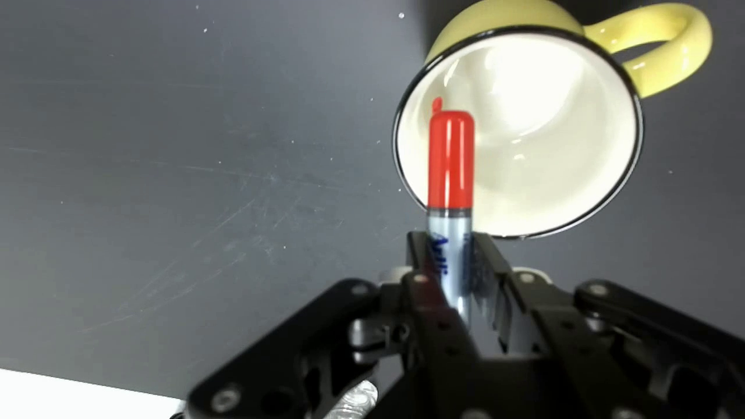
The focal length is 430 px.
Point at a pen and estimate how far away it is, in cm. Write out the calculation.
Position in the image: (449, 233)
Endpoints: (427, 210), (471, 211)
Size in pixels = sqrt((471 - 427)^2 + (211 - 210)^2) = 44 px
True size ≈ 1.7 cm
Depth = focal length * true size / size in pixels = 430 * 1.7 / 44 = 16.6 cm
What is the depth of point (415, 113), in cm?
17.8
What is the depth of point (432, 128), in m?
0.17
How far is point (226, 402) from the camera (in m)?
0.08
